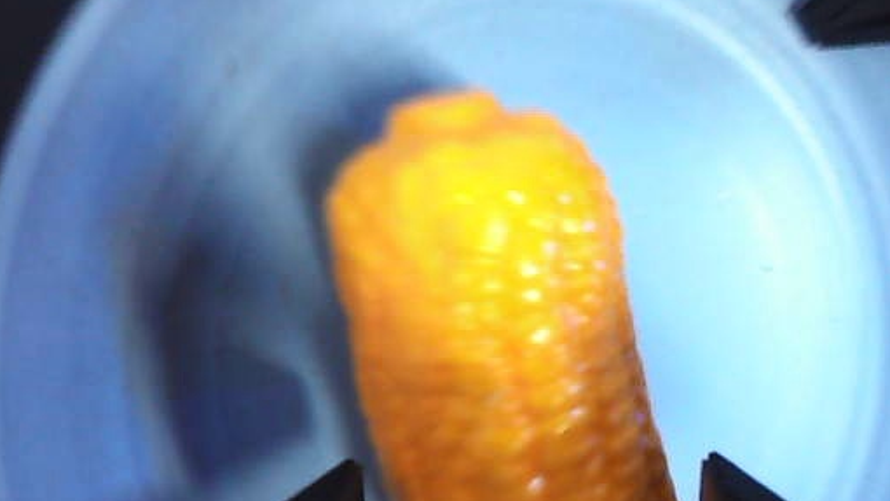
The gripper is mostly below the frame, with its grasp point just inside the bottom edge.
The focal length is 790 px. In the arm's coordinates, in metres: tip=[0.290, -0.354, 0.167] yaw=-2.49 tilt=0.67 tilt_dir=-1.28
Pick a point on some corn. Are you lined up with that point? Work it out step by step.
Corn: at (506, 428)
Where the gripper would land, going straight down: (533, 480)
Offset right in the image ≈ -0.005 m
Offset up in the image ≈ 0.009 m
Image right, in the arm's axes = (cos(yaw), sin(yaw)) = (cos(-2.49), sin(-2.49)) = (-0.795, -0.606)
Image up, in the arm's axes = (-sin(yaw), cos(yaw)) = (0.606, -0.795)
Move = offset right × image right + offset up × image up = -0.005 × (-0.795, -0.606) + 0.009 × (0.606, -0.795) = (0.009, -0.004) m
New position = tip + move = (0.290, -0.354) + (0.009, -0.004) = (0.299, -0.358) m
Distance to move = √(0.009² + (-0.004)²) = 0.010 m
Lined up (within 0.02 m)? 0.010 < 0.02, so yes
